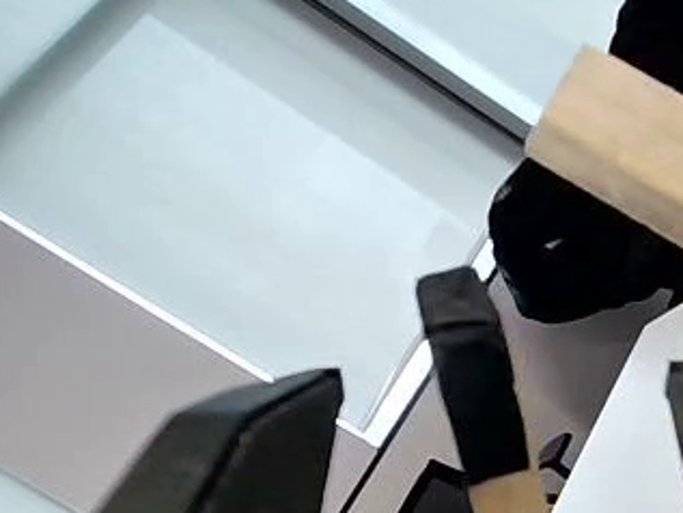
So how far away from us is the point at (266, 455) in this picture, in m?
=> Depth: 0.074 m.
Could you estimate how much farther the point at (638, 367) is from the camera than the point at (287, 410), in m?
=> My estimate is 0.661 m.
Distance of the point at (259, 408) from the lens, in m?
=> Roughly 0.078 m from the viewpoint.
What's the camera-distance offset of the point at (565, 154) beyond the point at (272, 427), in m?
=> Around 0.105 m deeper.
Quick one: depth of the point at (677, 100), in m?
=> Roughly 0.178 m from the viewpoint.
